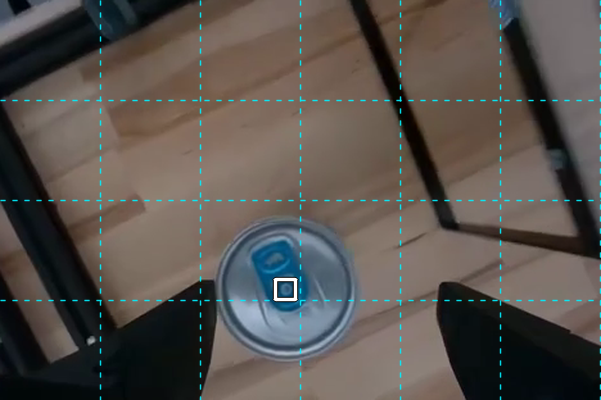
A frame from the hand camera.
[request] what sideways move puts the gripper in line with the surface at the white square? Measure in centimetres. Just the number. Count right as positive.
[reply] -1.5
